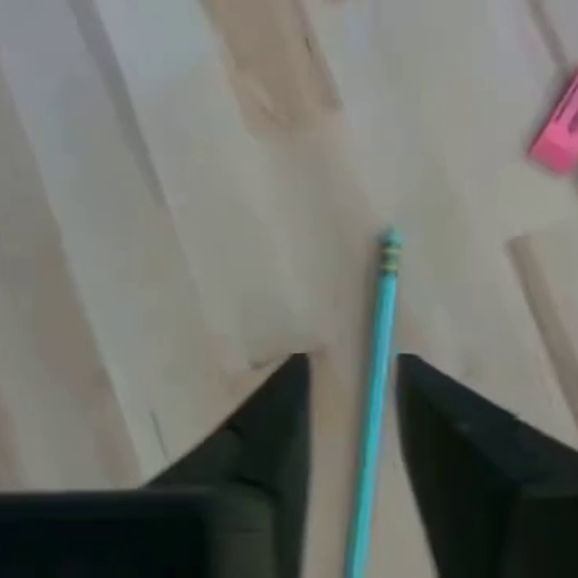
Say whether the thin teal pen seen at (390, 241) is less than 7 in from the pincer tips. yes
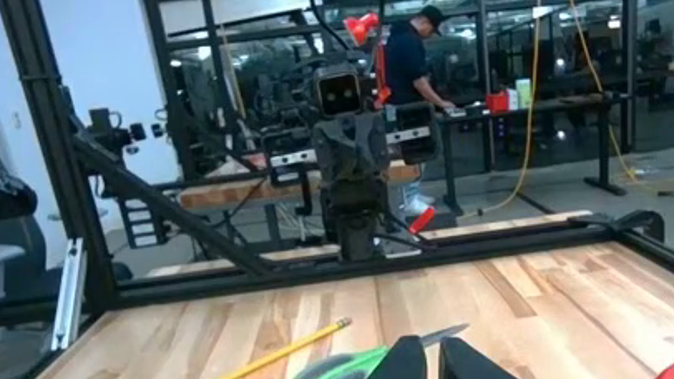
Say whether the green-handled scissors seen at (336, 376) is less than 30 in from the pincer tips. yes
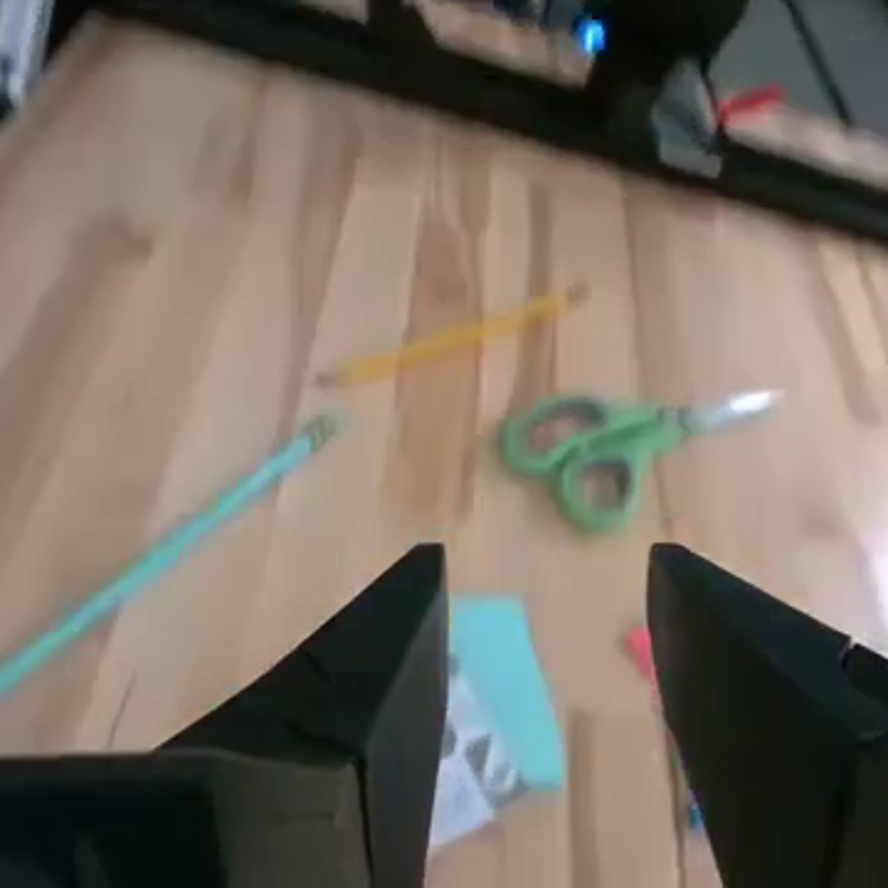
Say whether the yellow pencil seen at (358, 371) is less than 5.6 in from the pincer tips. no
